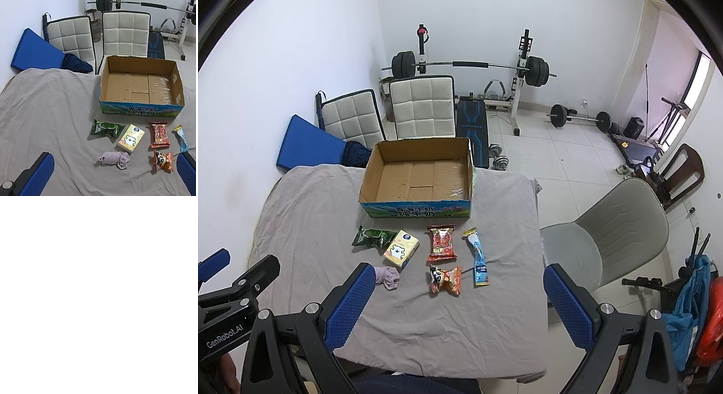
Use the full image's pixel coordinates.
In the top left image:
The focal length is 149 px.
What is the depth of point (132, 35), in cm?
113.3
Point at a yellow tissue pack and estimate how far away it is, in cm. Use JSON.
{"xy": [130, 141], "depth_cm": 52.3}
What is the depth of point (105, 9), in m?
1.56
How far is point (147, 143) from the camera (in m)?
0.56
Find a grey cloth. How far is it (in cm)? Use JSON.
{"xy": [36, 119], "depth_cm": 60.4}
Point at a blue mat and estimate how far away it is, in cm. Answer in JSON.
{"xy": [34, 53], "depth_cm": 84.9}
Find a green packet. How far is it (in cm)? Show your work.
Pixel: (105, 129)
Edges: (91, 127), (121, 132)
Size in the image = √((121 − 91)² + (132 − 127)²) = 30 px
Actual size ≈ 11.5 cm
Depth = focal length × actual size ÷ size in the image = 149 × 11.5 ÷ 30 = 57.1 cm
